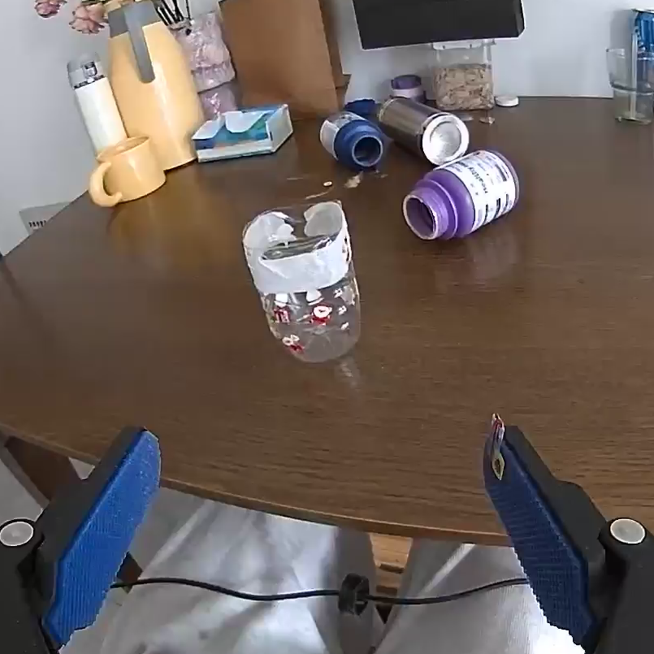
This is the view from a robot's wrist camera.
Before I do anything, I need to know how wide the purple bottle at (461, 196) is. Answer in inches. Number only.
2.3

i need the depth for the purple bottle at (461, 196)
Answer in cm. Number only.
38.2

